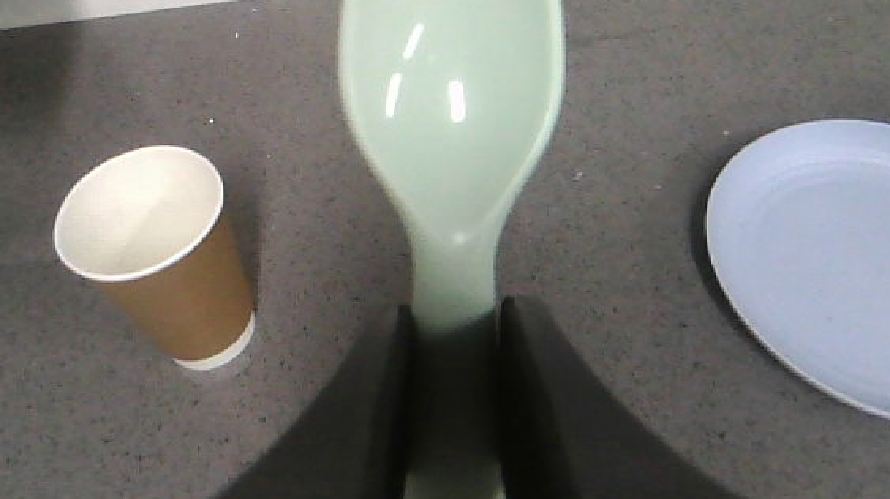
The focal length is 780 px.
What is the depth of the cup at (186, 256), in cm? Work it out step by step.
Physical size ≈ 13.3 cm
Edges: (90, 172), (254, 316)
Size in pixels = √((254 - 90)² + (316 - 172)²) = 218 px
Depth = focal length × physical size / size in pixels = 780 × 13.3 / 218 = 47.6 cm
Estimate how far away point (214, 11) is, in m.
0.741
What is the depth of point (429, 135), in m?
0.135
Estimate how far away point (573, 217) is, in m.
0.556
